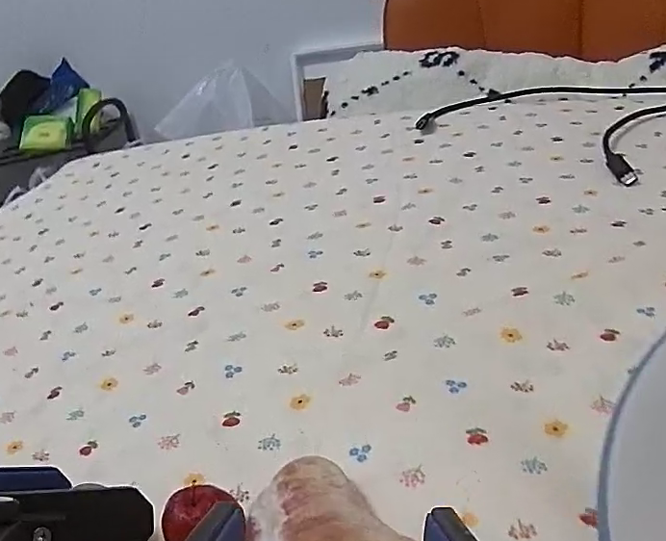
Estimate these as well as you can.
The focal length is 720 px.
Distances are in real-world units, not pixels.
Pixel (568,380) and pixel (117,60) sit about 187.7 centimetres from each other.
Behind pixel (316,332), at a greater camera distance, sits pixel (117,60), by 158.4 centimetres.
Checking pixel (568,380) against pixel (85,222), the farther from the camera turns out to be pixel (85,222).
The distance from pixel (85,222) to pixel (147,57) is 153.1 centimetres.
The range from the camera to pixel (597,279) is 27.6 centimetres.
